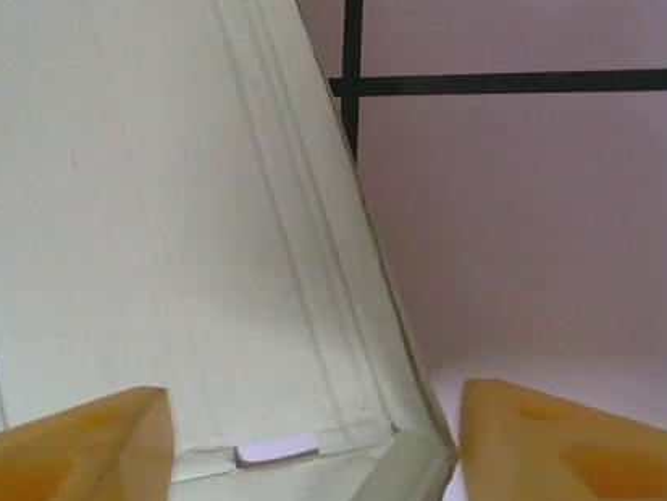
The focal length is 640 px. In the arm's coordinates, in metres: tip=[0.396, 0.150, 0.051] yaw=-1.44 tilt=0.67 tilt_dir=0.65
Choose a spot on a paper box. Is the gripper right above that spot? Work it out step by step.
Paper box: at (68, 175)
Where the gripper would land: (381, 371)
Gap right in the image ≈ -0.078 m
Gap up in the image ≈ 0.045 m
Image right, in the arm's axes = (cos(yaw), sin(yaw)) = (cos(-1.44), sin(-1.44)) = (0.130, -0.991)
Image up, in the arm's axes = (-sin(yaw), cos(yaw)) = (0.991, 0.130)
Move = gap right × image right + gap up × image up = -0.078 × (0.130, -0.991) + 0.045 × (0.991, 0.130) = (0.034, 0.083) m
Target = tip + move = (0.396, 0.150) + (0.034, 0.083) = (0.430, 0.233) m
Length of the move = √(0.034² + 0.083²) = 0.090 m
Lined up (within 0.02 m)? 0.090 ≥ 0.02, so no
